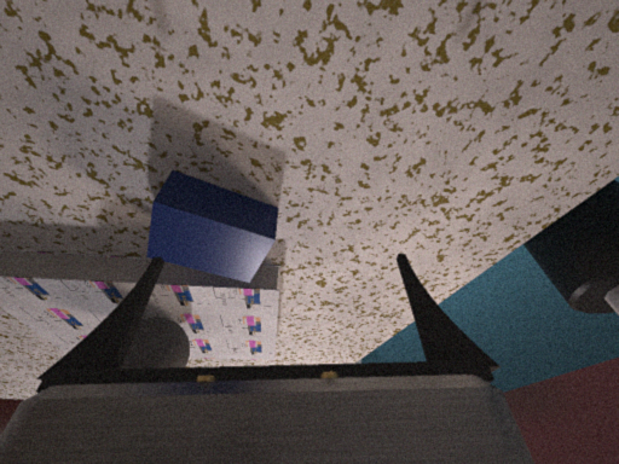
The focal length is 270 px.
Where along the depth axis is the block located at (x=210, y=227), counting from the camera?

14 cm, roughly.

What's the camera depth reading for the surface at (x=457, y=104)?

It's 13 cm away.

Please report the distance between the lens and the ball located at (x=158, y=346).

Estimated at 19 cm.

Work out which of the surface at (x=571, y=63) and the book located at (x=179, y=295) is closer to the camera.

Should be the surface at (x=571, y=63).

